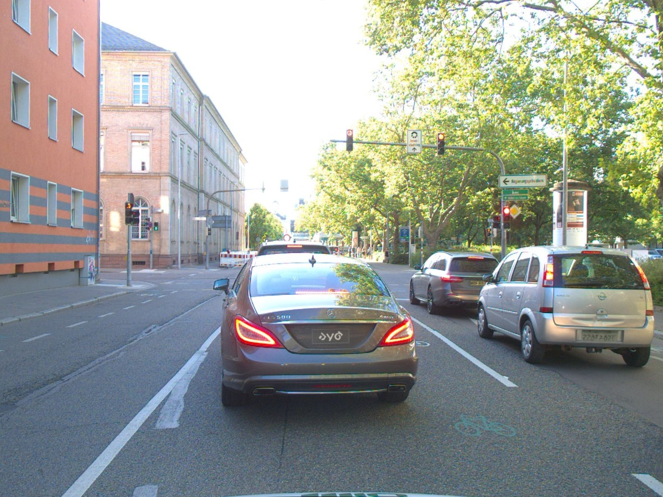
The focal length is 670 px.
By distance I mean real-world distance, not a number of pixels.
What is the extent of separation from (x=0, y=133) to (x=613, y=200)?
140ft

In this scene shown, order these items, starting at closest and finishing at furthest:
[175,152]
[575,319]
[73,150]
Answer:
[575,319] → [73,150] → [175,152]

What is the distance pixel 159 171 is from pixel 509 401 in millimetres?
39832

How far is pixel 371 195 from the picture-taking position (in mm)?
66450

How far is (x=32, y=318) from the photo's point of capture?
14812 millimetres

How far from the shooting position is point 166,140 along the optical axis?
4386 cm

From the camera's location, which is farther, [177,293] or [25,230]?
[177,293]

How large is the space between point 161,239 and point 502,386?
38701 millimetres

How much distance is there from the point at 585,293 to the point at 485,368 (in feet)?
5.53

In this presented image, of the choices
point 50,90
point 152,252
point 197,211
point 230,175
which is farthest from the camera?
point 230,175

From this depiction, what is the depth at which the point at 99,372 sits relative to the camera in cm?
847

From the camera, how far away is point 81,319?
14.6m

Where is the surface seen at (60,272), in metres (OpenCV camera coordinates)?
(-9.52, 0.80, 23.30)

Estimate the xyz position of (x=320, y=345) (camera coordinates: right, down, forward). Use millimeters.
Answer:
(-90, 783, 5675)

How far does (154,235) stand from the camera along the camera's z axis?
43.9 meters

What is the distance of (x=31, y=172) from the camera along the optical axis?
20.3 meters

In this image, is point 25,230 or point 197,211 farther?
point 197,211

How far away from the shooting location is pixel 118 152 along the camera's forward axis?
43.8m

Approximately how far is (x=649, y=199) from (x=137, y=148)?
32.9m

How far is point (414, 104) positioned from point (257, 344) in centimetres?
4609

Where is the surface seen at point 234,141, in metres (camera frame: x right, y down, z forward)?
(-11.47, -11.99, 78.57)

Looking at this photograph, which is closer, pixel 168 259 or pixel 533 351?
pixel 533 351

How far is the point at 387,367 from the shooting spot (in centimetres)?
562
